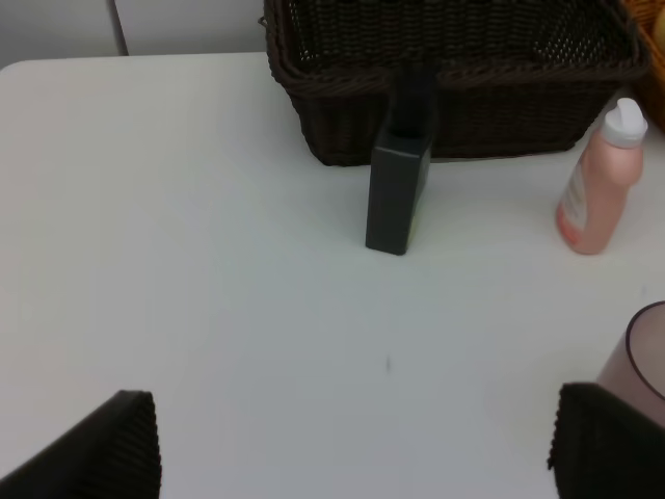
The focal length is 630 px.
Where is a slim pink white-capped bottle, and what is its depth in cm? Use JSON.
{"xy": [589, 210], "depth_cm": 46.1}
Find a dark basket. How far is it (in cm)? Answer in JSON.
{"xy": [532, 68], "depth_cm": 47.8}
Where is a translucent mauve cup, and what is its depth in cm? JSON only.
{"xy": [634, 373], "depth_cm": 32.2}
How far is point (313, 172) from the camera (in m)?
0.545
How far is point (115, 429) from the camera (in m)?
0.097
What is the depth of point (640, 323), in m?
0.338
